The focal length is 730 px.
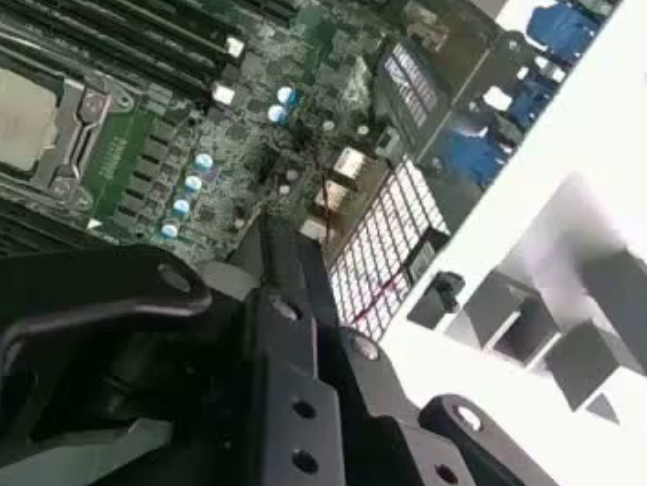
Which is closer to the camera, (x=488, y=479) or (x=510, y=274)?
(x=488, y=479)

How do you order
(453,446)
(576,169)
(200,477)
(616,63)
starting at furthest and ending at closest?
(576,169) → (616,63) → (453,446) → (200,477)

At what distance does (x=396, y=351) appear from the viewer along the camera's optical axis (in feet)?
0.740

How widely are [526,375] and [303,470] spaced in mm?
386

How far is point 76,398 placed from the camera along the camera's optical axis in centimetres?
10.2

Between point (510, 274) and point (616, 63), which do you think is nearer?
point (616, 63)

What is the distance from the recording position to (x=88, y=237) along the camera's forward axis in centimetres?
36.5

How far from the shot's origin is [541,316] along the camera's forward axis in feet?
1.300

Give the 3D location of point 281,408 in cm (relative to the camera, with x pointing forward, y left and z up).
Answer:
(9.1, 0.5, -2.1)

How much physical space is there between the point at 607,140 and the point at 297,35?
16.2cm

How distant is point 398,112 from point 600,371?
208 mm

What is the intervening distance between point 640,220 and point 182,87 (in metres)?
0.244

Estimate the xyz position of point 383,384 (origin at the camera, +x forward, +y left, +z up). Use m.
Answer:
(0.123, -0.010, -0.024)

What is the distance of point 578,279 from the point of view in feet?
1.357

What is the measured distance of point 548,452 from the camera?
1.585 feet

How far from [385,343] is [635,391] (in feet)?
0.961

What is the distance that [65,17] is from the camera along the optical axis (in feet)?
1.028

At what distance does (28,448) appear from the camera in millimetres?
96

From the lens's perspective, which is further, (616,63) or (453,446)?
(616,63)

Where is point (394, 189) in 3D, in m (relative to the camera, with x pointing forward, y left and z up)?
(0.312, -0.029, 0.022)

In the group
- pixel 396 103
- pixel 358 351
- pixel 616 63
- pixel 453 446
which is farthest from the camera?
pixel 396 103

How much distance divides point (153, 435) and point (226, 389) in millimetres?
15

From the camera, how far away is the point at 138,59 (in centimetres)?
32.5
